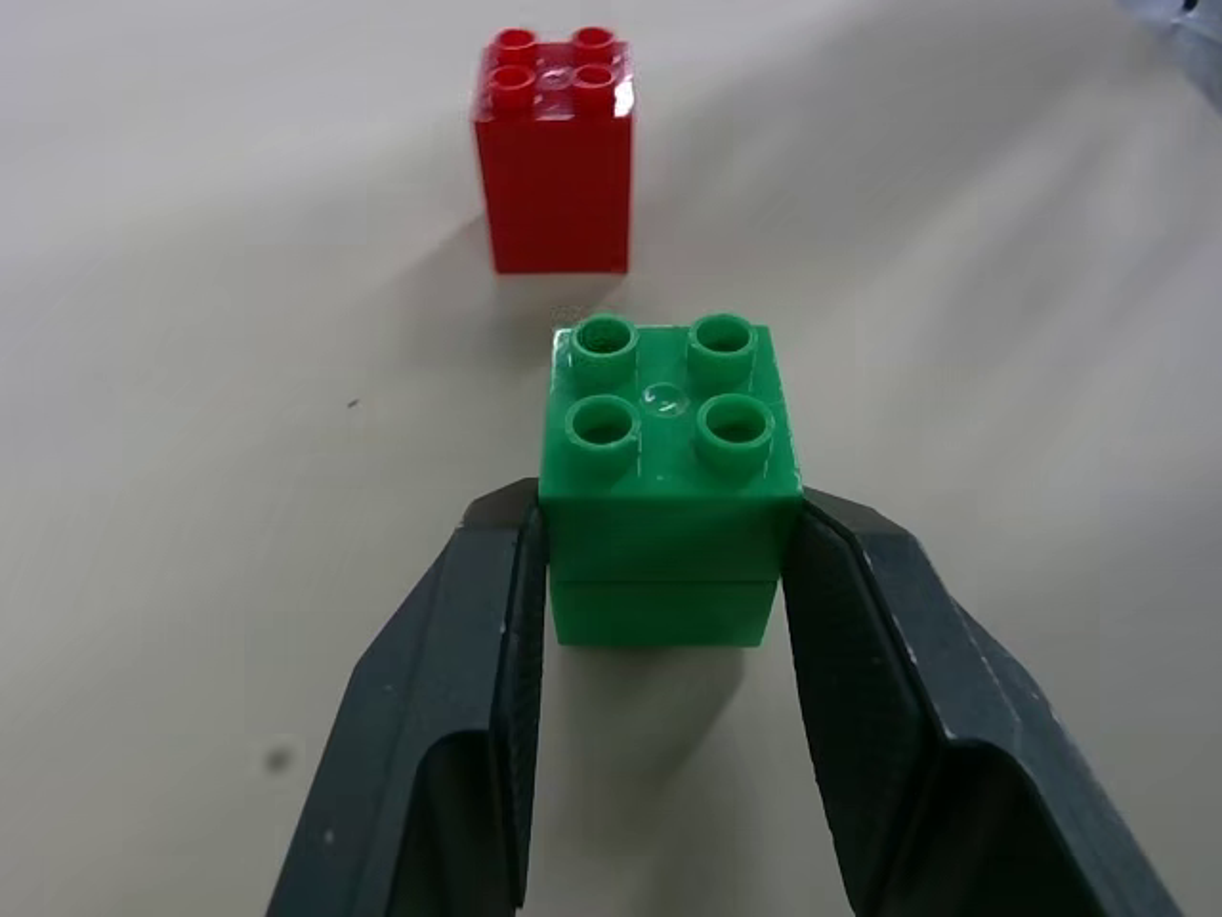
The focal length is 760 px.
<question>open gripper how much for the green cube at (669, 482)? A rough figure will do.</question>
<answer>3 cm</answer>
<question>What depth does the camera see the red cube at (554, 106) at? A rough figure will do.</question>
<answer>16 cm</answer>
<question>Edge to edge, how wide is the red cube at (554, 106)? A rough figure will do.</question>
<answer>3 cm</answer>
